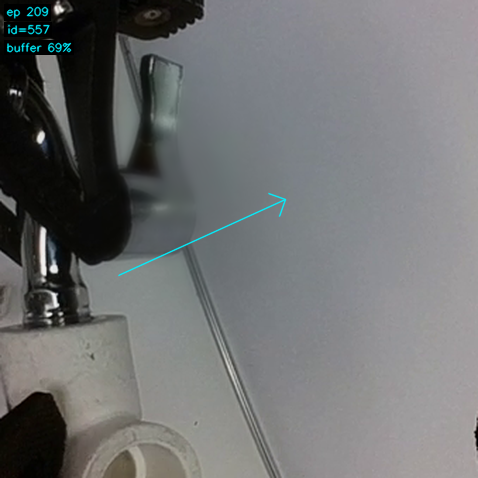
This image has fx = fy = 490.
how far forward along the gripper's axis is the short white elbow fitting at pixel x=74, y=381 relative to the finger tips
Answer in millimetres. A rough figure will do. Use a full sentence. The axial distance from the jaws to the short white elbow fitting at pixel x=74, y=381 is 5mm.
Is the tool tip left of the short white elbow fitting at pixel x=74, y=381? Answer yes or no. No
